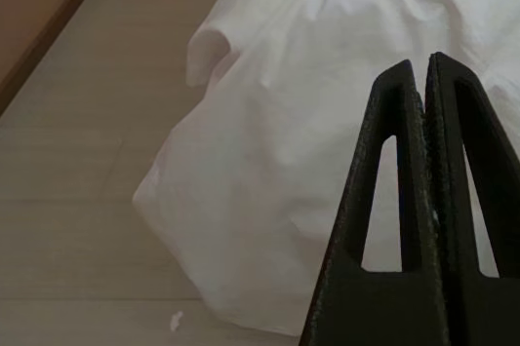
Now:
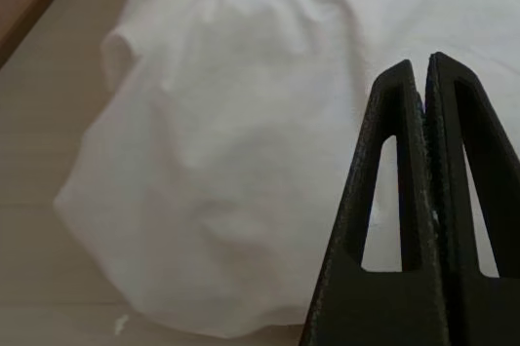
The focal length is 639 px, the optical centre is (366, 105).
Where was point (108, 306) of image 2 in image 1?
[162, 302]
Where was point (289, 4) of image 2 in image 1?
[393, 2]
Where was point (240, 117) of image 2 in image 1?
[339, 114]
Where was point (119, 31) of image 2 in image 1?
[213, 26]
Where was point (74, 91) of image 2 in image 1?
[114, 86]
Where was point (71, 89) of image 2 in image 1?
[111, 84]
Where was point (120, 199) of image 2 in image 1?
[206, 194]
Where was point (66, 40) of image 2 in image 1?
[103, 35]
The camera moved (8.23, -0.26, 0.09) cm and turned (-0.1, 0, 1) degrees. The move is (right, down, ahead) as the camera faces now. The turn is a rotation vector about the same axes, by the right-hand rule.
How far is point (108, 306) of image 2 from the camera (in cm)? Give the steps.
In image 1: (162, 302)
Lens distortion: small
Without the rotation = (162, 302) rotated by (0.1, 0, -1) degrees = (166, 304)
Disparity in x = 166 - 108 = 58 px
Pixels from centre = 166 - 366 = -200 px
Depth = (focal length × move right - pixels from centre × move ahead) / disparity = (639 × 8.23 - (-200) × 0.09) / 58 = (5258.97 - (-18)) / 58 = 5276.97 / 58 = 91.0 cm
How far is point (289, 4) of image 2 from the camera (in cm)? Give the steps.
In image 1: (393, 2)
Lens distortion: small
Without the rotation = (393, 2) rotated by (0.1, 0, -1) degrees = (391, 0)
Disparity in x = 391 - 289 = 102 px
Pixels from centre = 391 - 366 = 25 px
Depth = (focal length × move right - pixels from centre × move ahead) / disparity = (639 × 8.23 - 25 × 0.09) / 102 = (5258.97 - 2.25) / 102 = 5256.72 / 102 = 51.5 cm
